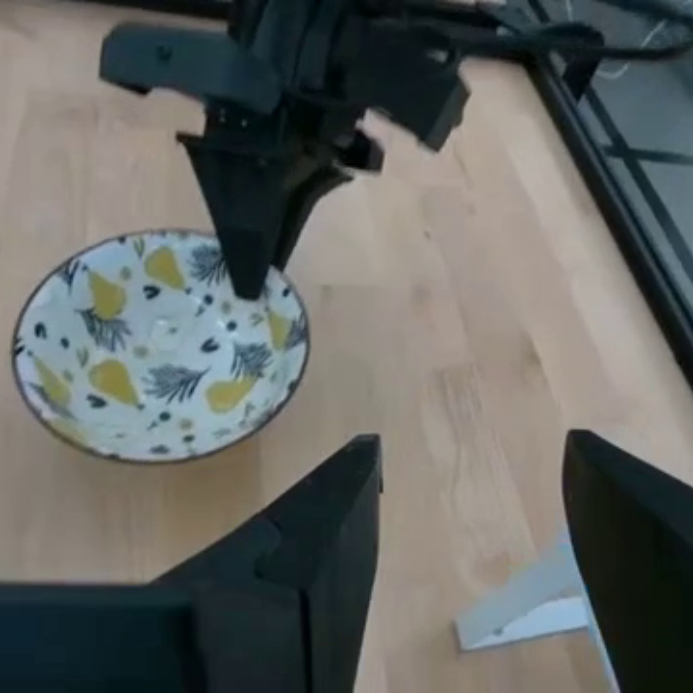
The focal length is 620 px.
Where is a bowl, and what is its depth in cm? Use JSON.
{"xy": [158, 364], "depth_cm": 29.2}
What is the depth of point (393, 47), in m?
0.257
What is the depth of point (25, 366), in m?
0.245
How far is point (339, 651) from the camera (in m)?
0.073
